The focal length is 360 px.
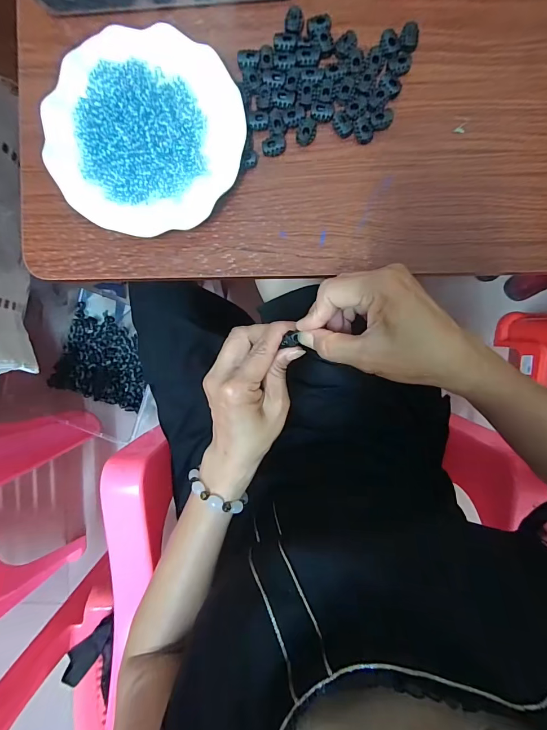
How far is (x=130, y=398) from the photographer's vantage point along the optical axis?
33.96 inches

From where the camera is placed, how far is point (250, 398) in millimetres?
279

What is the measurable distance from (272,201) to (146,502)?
1.166ft

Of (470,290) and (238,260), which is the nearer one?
(238,260)

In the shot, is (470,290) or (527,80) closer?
(527,80)

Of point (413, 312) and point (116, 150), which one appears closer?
point (413, 312)

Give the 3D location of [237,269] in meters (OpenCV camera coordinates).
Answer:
(-0.037, -0.096, 0.364)

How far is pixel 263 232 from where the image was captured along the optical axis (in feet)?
1.190

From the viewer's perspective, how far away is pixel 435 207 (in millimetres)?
353

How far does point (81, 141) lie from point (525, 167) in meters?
0.421

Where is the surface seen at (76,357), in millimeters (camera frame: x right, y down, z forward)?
(-470, -17, 861)

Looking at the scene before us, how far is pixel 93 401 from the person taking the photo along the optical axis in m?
0.873

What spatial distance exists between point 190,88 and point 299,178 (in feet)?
0.431

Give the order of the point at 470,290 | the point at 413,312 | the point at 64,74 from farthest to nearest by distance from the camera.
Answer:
the point at 470,290 → the point at 64,74 → the point at 413,312

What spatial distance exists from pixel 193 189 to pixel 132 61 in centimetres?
13.1

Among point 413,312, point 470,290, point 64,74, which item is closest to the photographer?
point 413,312

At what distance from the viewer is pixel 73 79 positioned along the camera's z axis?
0.334m

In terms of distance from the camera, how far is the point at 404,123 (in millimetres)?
346

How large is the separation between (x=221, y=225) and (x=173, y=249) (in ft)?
0.176

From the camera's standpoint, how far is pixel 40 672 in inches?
20.65

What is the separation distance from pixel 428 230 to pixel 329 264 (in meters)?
0.102

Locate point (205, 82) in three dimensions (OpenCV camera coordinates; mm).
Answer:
(-64, -266, 339)

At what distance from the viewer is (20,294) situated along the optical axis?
0.497 metres
